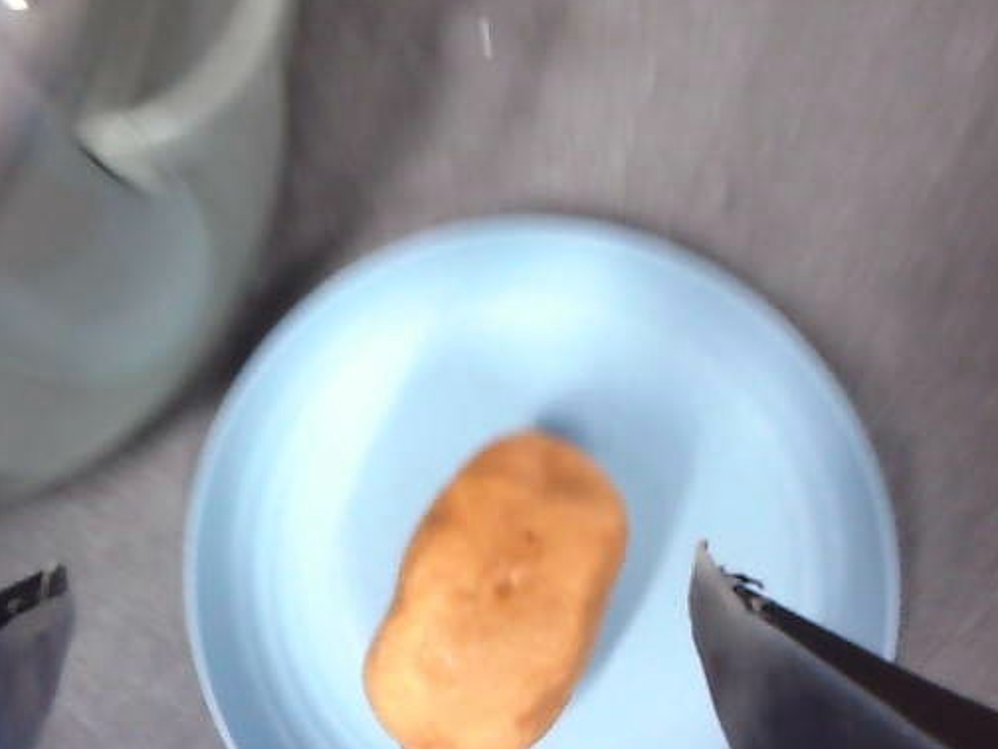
Prompt: Are the gripper fingertips closer than 0.046 m to the potato?
Response: no

Prompt: Estimate the sideways and vertical offset of the steamer from the gripper's line of sight. Report lengths in metres. Count left and down as positive.
Response: 0.06, -0.03

Prompt: The plate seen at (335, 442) on the left side of the tool?
Response: yes

Prompt: Forward gap along the gripper's axis between gripper tips and the plate? Report lengths in metres.
Response: 0.15

Prompt: For this image, determine the depth of the steamer. Report lengths in metres.
Response: 0.23

